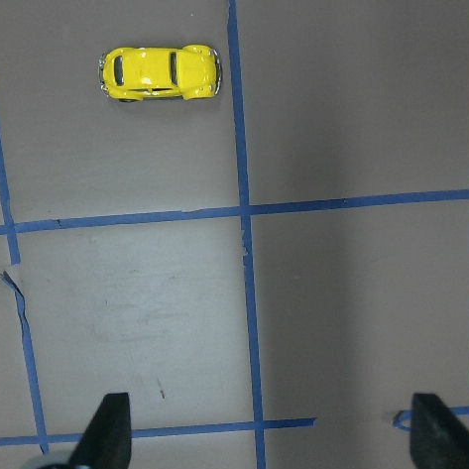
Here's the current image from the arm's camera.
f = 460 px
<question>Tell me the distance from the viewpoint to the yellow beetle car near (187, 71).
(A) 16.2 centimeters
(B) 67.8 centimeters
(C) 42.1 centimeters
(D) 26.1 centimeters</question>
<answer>(C)</answer>
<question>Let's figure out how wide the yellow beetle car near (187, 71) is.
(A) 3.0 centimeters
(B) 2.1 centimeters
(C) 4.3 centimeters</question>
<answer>(C)</answer>
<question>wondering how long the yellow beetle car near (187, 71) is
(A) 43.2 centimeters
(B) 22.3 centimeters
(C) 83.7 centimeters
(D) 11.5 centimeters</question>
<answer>(D)</answer>
